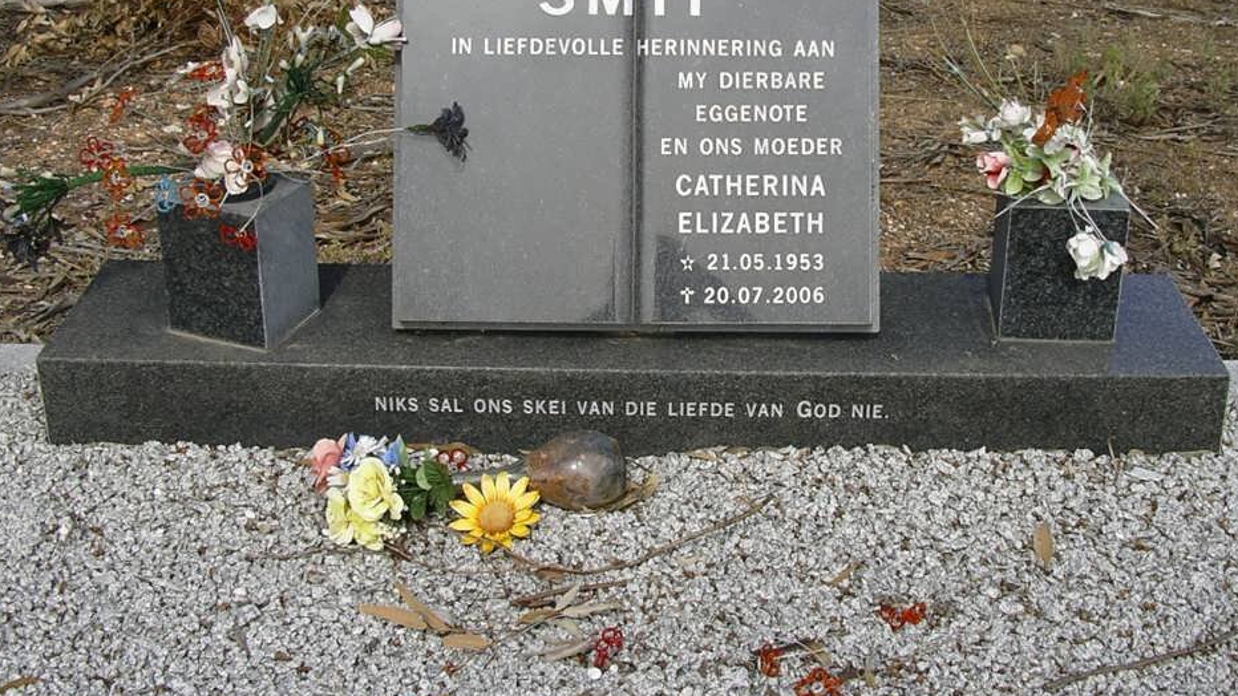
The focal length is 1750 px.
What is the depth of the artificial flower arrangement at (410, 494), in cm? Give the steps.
Endpoints: (313, 487), (537, 490)
Real size ~ 27.9 cm
Apparent size = sqrt((537 - 313)**2 + (490 - 487)**2) = 224 px
Depth = focal length * real size / apparent size = 1750 * 27.9 / 224 = 218.0 cm
